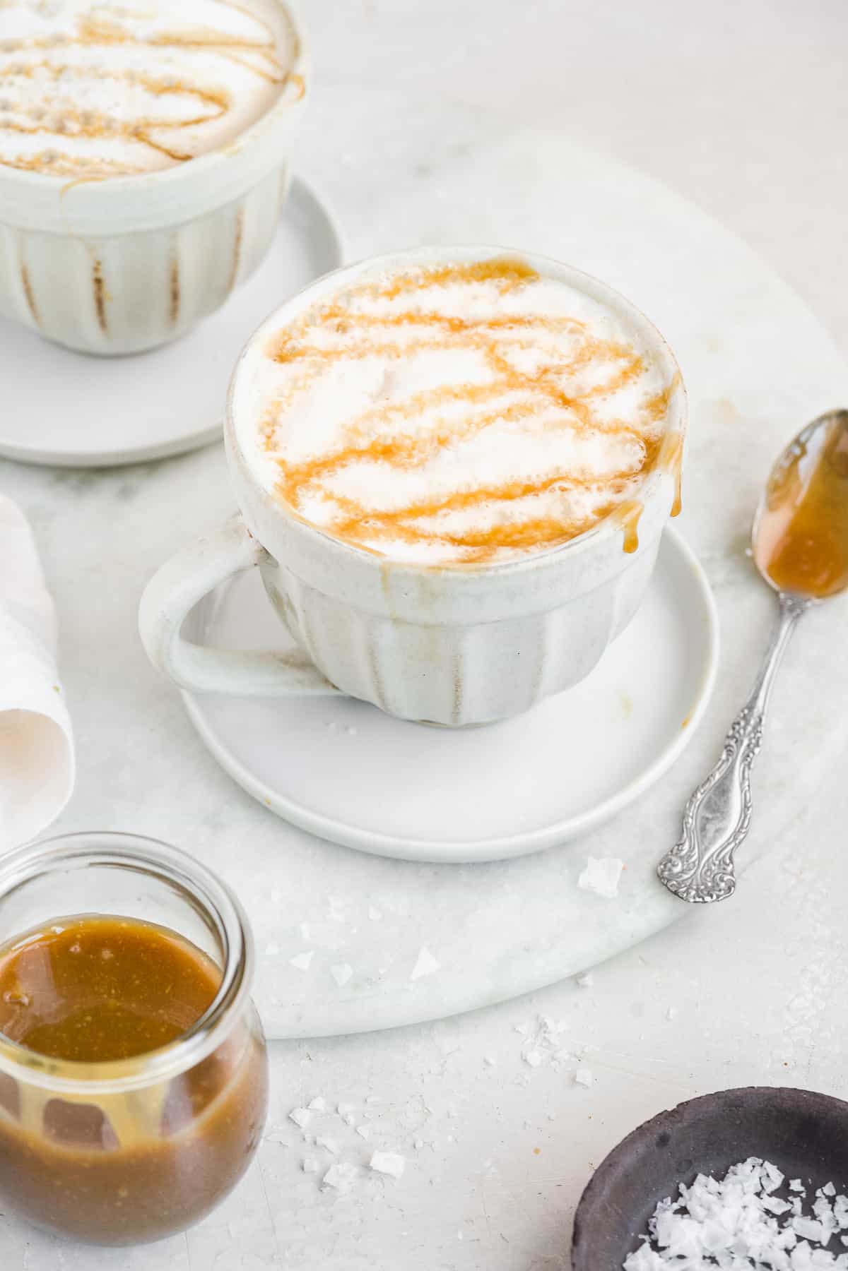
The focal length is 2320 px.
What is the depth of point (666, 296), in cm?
68.9
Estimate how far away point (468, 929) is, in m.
0.535
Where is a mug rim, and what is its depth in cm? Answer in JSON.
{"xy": [456, 254], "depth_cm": 56.7}
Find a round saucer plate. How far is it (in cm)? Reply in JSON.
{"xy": [469, 767], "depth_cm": 55.8}
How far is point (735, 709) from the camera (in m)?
0.577
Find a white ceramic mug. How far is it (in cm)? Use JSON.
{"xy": [403, 601], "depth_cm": 50.4}
